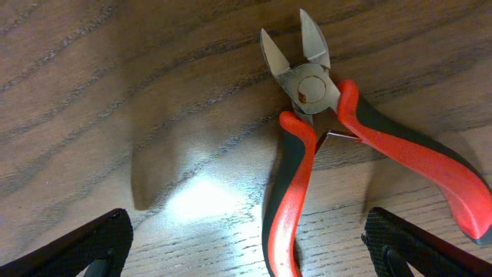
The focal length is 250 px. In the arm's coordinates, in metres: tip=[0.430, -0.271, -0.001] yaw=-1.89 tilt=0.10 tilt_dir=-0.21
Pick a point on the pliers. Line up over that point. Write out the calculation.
Pliers: at (315, 93)
Spot straight below the gripper: (243, 215)
Gap right in the image ≈ 0.021 m
Gap up in the image ≈ 0.052 m
Image right, in the arm's axes = (cos(yaw), sin(yaw)) = (cos(-1.89), sin(-1.89)) = (-0.314, -0.949)
Image up, in the arm's axes = (-sin(yaw), cos(yaw)) = (0.949, -0.314)
Move = gap right · image right + gap up · image up = 0.021 · (-0.314, -0.949) + 0.052 · (0.949, -0.314) = (0.043, -0.036) m
New position = tip + move = (0.430, -0.271) + (0.043, -0.036) = (0.473, -0.307) m
Length of the move = √(0.043² + (-0.036)²) = 0.056 m
Already lined up (within 0.02 m)? 0.056 ≥ 0.02, so no
